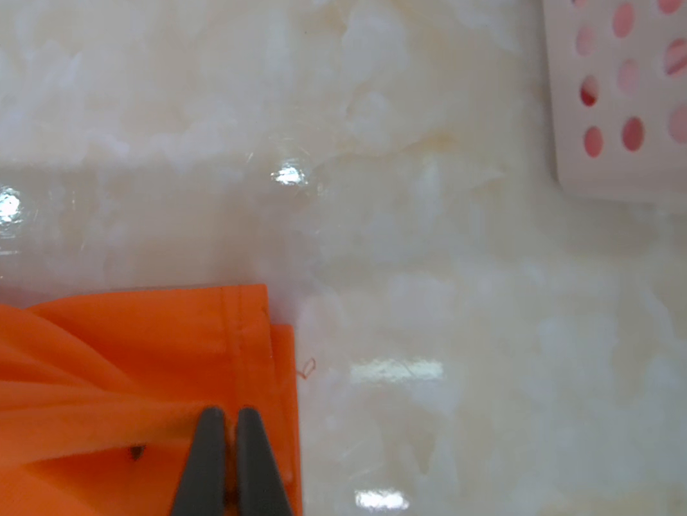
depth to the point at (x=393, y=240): 17.2 centimeters
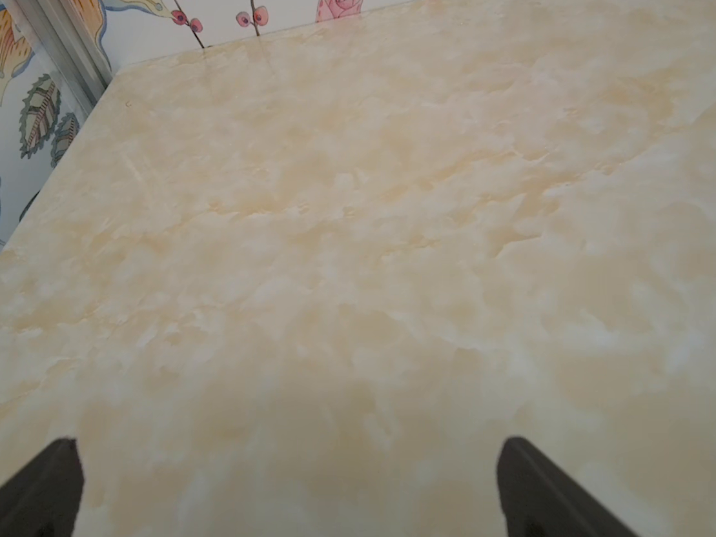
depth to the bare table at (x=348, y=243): 24.3 centimeters
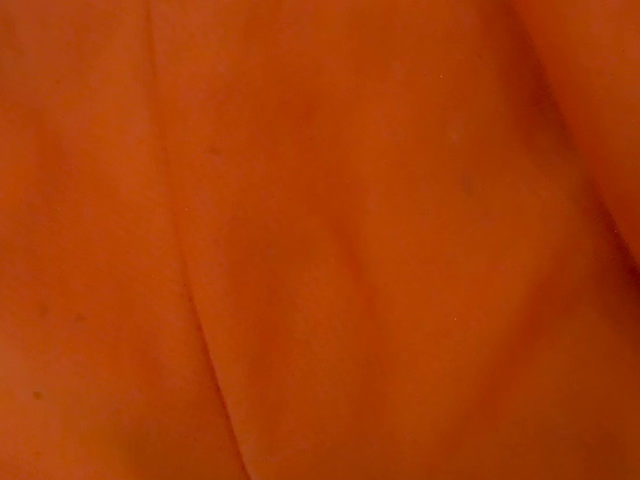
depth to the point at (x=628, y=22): 8.0 centimeters
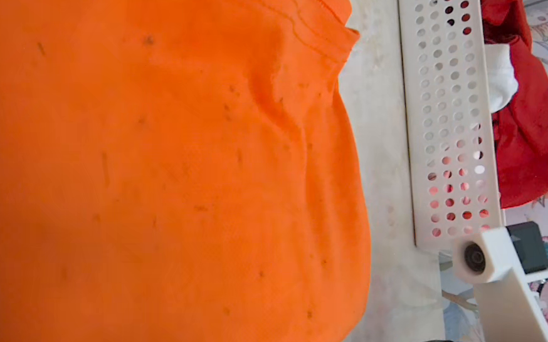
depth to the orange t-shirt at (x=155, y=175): 10.8 centimeters
